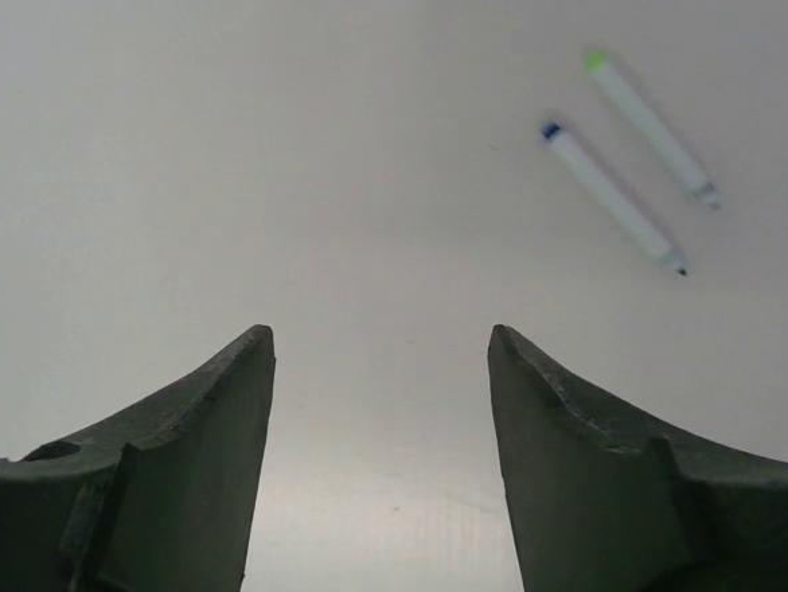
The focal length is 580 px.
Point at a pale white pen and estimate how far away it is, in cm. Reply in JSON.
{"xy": [607, 194], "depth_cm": 24.2}
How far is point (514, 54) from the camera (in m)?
0.257
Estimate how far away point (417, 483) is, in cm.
26.3
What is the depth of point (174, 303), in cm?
29.2
